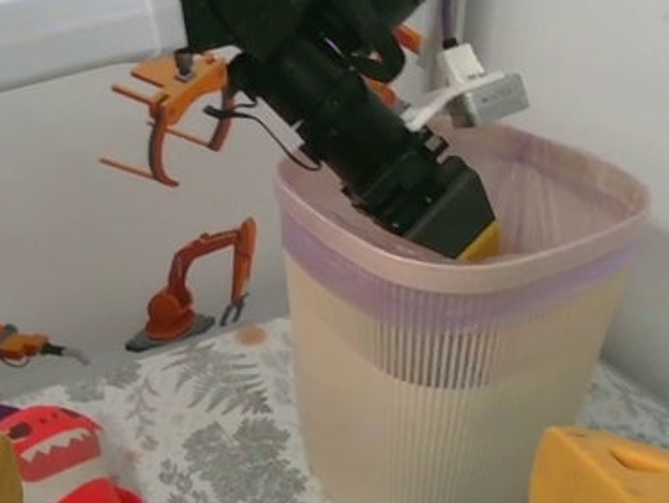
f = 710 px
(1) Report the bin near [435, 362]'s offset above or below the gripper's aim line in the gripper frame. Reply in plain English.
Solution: The gripper should go 241 mm down.
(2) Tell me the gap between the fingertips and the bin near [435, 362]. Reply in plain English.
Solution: 419 mm in a straight line.
